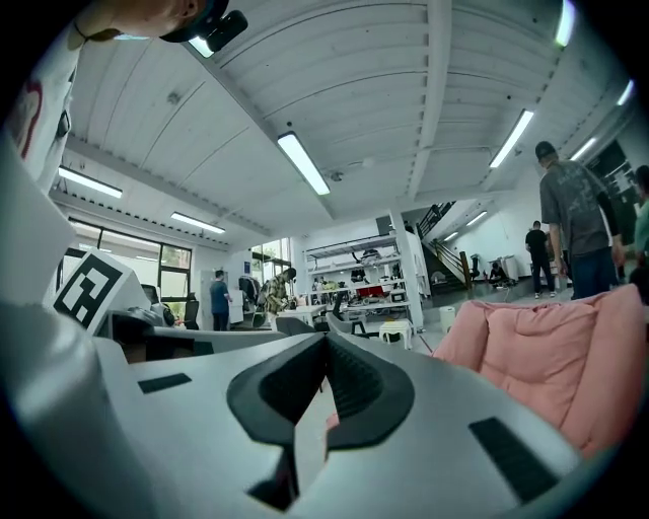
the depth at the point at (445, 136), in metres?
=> about 1.58 metres
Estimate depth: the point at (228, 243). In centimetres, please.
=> about 442 centimetres
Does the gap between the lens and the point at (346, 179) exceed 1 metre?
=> yes
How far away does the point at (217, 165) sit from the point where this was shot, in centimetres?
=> about 178 centimetres
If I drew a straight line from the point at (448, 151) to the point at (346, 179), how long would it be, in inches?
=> about 75 inches
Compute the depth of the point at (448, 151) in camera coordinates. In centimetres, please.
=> about 185 centimetres
